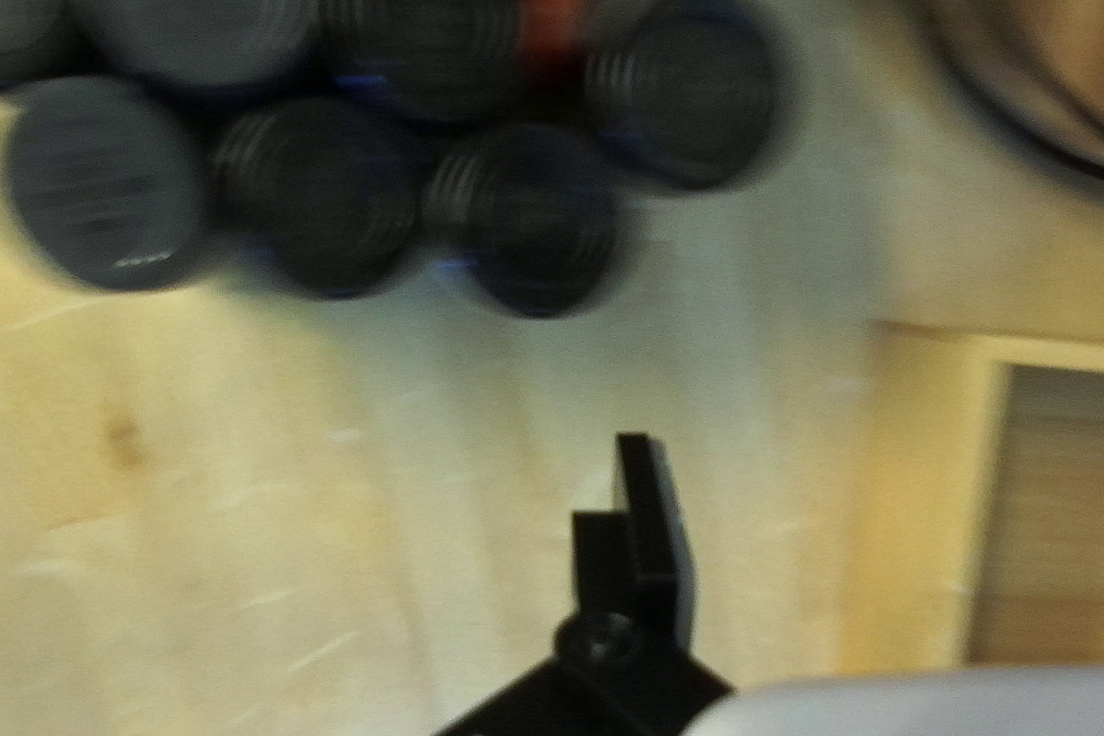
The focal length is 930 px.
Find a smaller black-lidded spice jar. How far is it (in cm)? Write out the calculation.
Pixel: (103, 185)
Endpoints: (106, 77), (106, 288)
Span in the image = 288 - 77 = 211 px
Actual span ≈ 4.2 cm
Depth = focal length × actual span / span in the image = 930 × 4.2 / 211 = 18.5 cm
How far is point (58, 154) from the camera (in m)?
0.186
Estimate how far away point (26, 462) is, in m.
0.306
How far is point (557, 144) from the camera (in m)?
0.204
